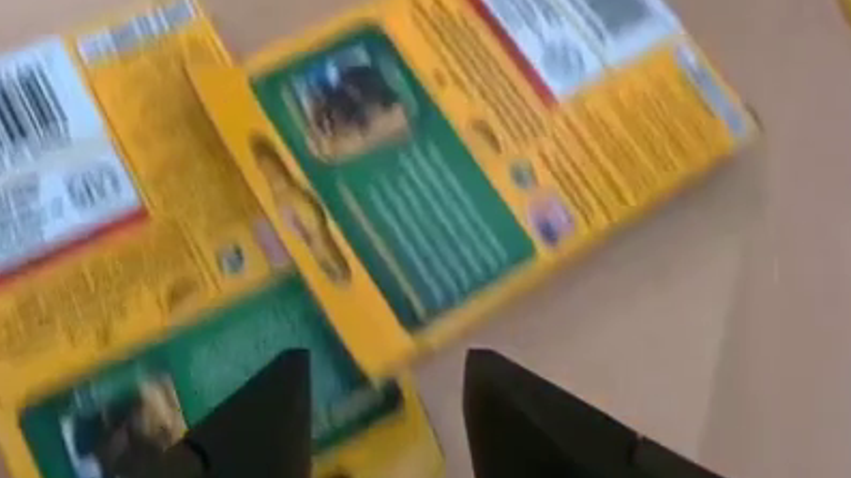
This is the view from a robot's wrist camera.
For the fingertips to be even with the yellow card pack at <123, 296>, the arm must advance 2.4 cm.
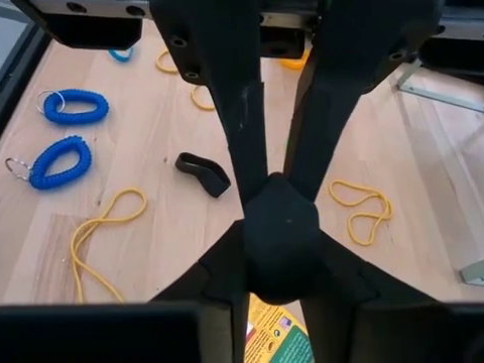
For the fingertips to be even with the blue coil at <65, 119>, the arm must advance 21.8 cm.
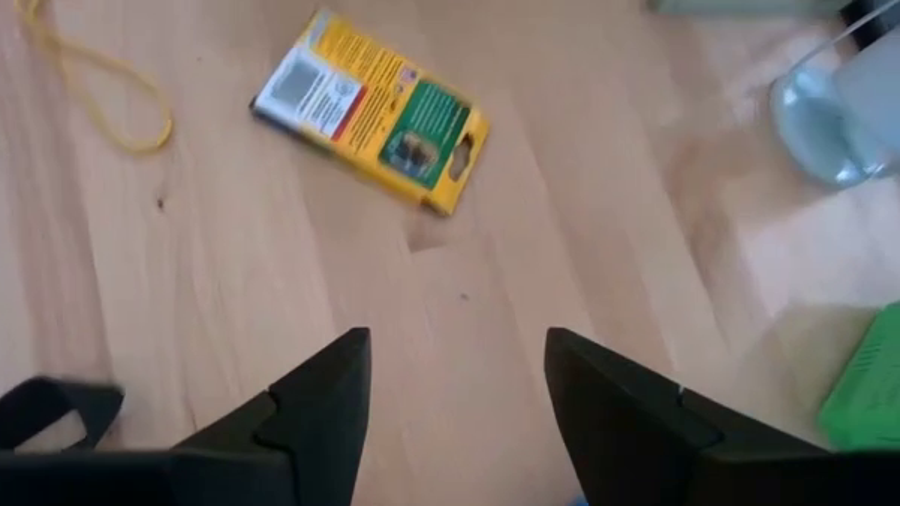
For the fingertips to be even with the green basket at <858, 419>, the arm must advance 13.9 cm.
